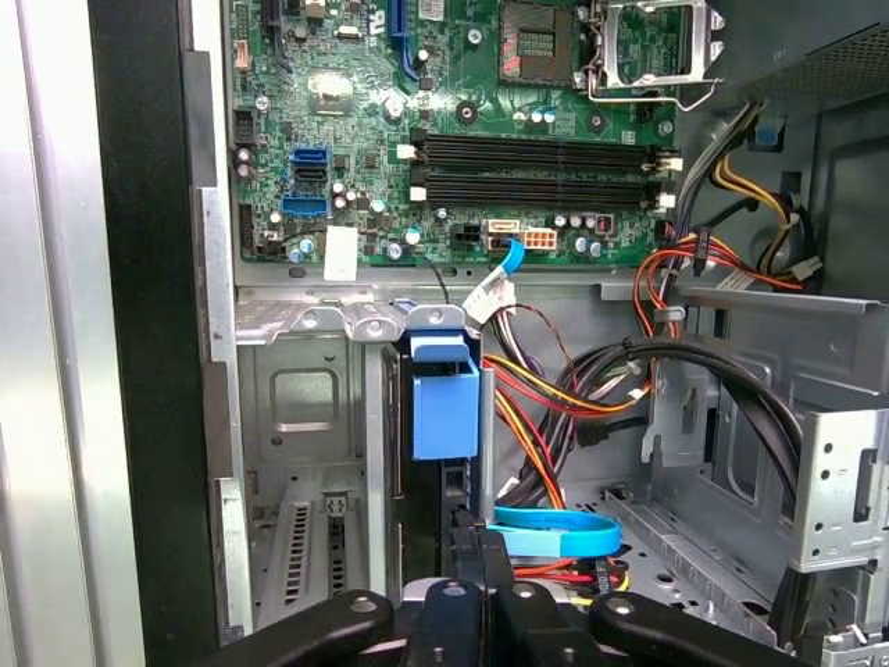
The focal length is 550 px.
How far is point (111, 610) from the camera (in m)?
0.141
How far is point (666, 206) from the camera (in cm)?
30.6
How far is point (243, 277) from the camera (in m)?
0.289
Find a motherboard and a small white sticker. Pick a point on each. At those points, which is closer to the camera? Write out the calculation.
Motherboard: pixel (459, 127), depth ≈ 29.5 cm
Small white sticker: pixel (341, 253), depth ≈ 23.5 cm
Compare the depths: 23.5 < 29.5
Closer to the camera: small white sticker
